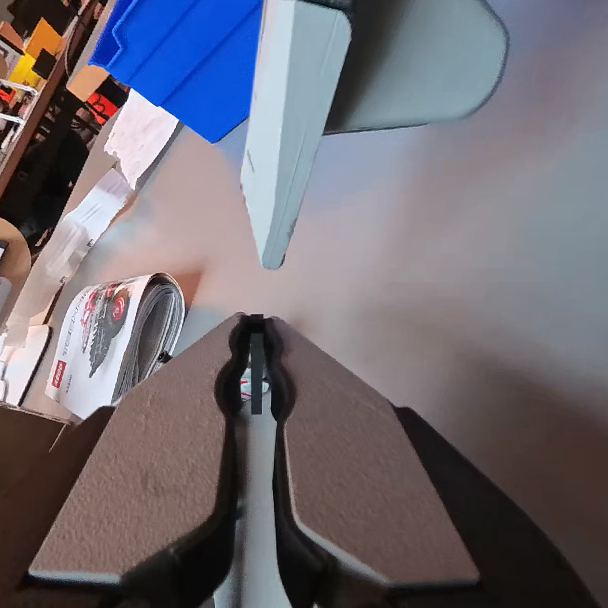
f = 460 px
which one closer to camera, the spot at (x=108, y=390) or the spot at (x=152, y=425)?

The spot at (x=152, y=425)

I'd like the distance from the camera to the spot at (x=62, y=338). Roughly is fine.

Roughly 0.35 metres

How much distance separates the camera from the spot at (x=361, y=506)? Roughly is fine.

Roughly 0.07 metres

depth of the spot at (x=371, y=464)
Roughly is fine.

Roughly 0.08 metres

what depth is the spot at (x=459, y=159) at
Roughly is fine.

Roughly 0.20 metres

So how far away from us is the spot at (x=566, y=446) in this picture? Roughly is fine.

Roughly 0.12 metres

